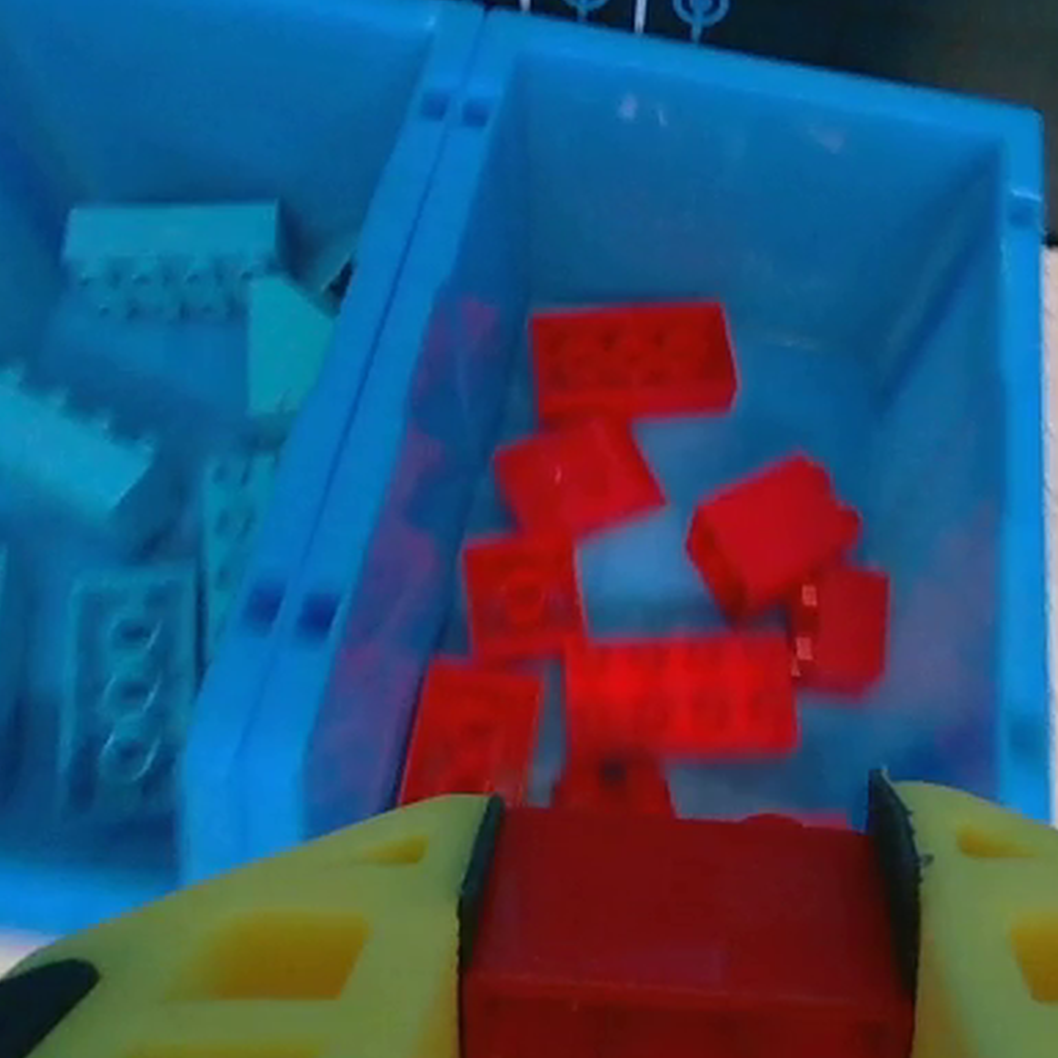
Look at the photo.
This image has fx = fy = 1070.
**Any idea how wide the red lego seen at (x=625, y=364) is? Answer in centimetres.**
Approx. 3.6 centimetres

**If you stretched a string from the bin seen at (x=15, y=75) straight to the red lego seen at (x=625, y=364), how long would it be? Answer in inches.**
Approx. 7.5 inches

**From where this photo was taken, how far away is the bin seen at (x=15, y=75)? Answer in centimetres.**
Approx. 29.7 centimetres

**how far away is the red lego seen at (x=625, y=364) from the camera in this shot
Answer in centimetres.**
Approx. 34.2 centimetres

